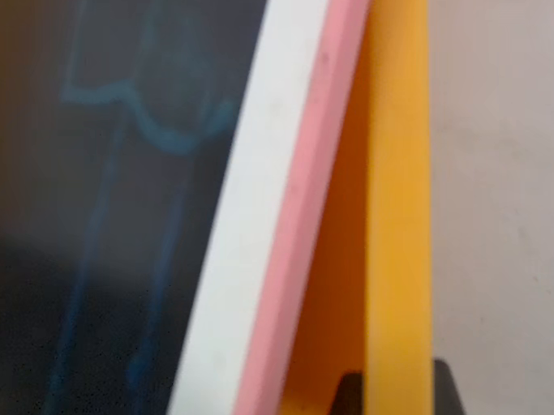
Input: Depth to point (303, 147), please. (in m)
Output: ~0.068m.
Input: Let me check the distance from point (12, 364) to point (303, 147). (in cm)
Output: ~6.4cm.
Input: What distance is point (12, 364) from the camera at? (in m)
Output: ~0.103m.
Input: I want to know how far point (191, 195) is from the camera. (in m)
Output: ~0.079m.
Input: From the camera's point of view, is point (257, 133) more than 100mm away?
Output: No.
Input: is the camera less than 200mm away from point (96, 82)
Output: Yes.
